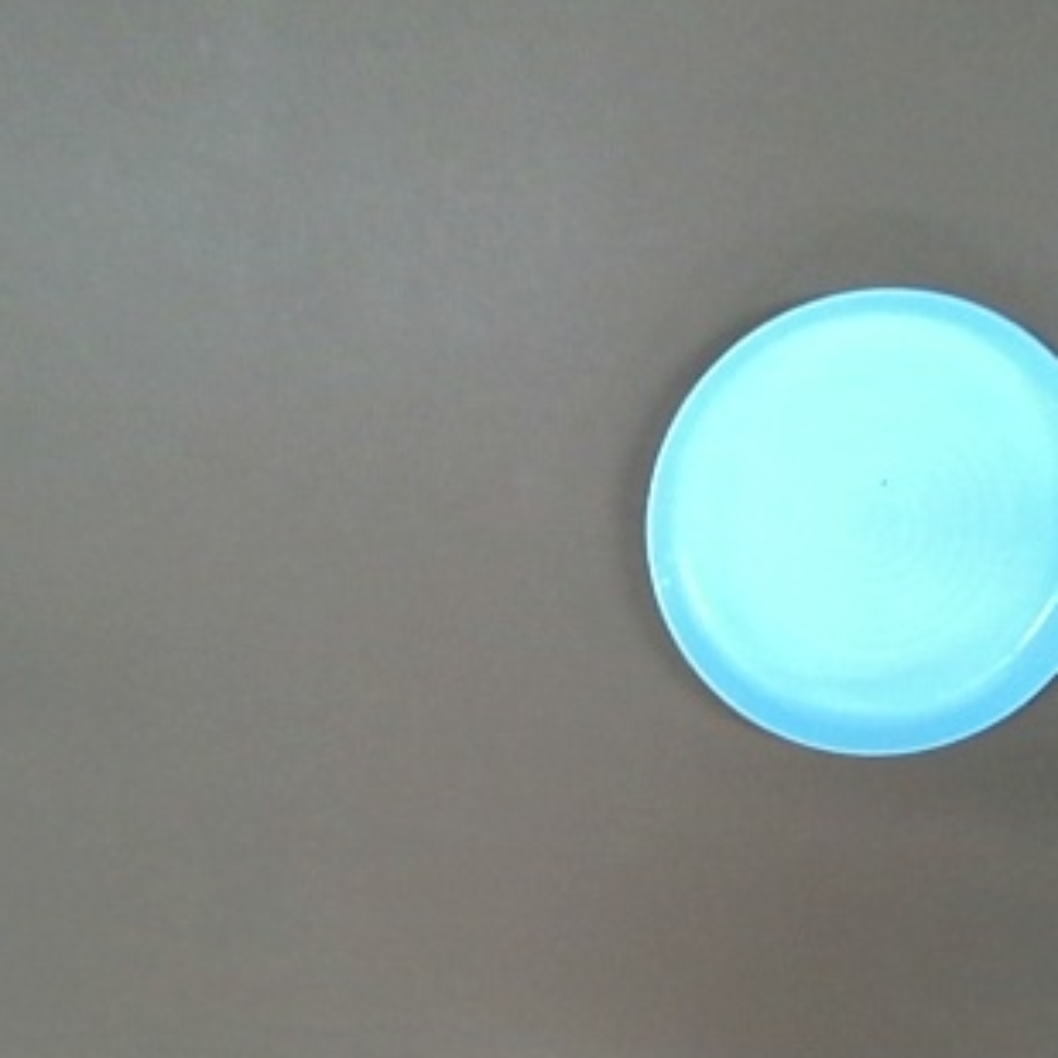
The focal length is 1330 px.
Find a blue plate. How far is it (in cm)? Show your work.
Position in the image: (881, 491)
Endpoints: (714, 690), (1048, 356)
Size in the image = √((1048 − 714)² + (690 − 356)²) = 472 px
Physical size ≈ 18.5 cm
Depth = focal length × physical size ÷ size in the image = 1330 × 18.5 ÷ 472 = 52.1 cm
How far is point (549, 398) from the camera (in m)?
0.541
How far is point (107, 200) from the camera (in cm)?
53.3
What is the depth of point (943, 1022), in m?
0.602
